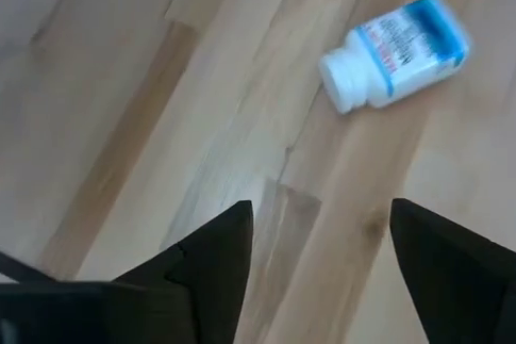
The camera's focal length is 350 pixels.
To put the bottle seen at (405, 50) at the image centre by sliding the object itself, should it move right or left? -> left
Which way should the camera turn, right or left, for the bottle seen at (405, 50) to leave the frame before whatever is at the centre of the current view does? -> left
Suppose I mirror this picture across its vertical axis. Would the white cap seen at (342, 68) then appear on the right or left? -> left
